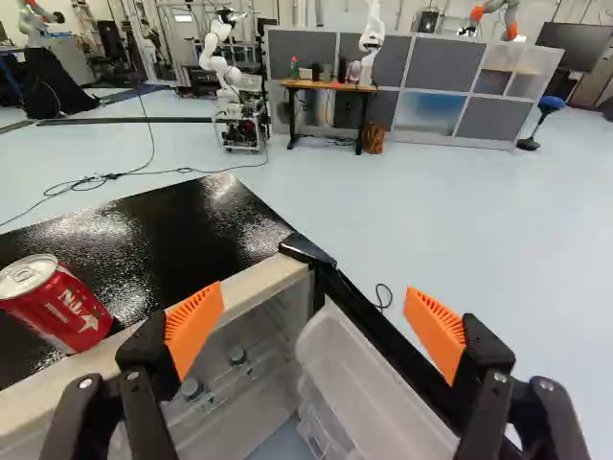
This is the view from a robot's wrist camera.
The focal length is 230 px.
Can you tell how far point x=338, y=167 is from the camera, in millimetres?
2610
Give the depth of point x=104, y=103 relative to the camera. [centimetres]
438.4
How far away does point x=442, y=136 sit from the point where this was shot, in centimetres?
326.2
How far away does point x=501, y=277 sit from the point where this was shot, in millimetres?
1433
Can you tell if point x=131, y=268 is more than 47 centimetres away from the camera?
No
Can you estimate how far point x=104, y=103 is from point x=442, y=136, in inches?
242.6
